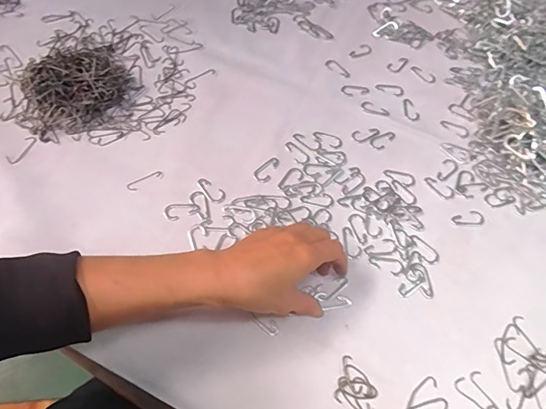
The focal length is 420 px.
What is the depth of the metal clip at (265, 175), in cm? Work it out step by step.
Endpoints: (256, 180), (279, 160)
Real span ≈ 3.5 cm
Apparent span = √((279 − 256)² + (180 − 160)²) = 30 px
Distance from the camera = focal length × real span / apparent span = 420 × 3.5 / 30 = 49.0 cm
